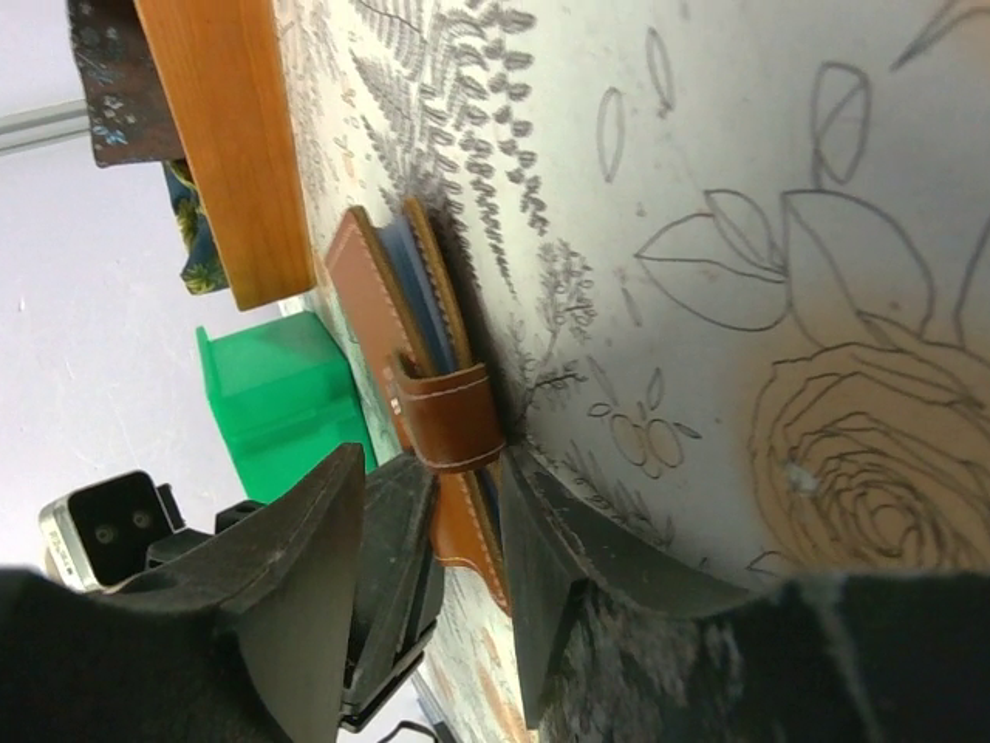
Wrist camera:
Input: How far should I advance the hand so its fingertips are level with the wallet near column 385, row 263? Use a full sentence.
Output: In the pointing direction, the distance still to close between the jaws and the wallet is 44 millimeters.
Input: Quick one: is the wallet leftward of the tool tip?
Output: yes
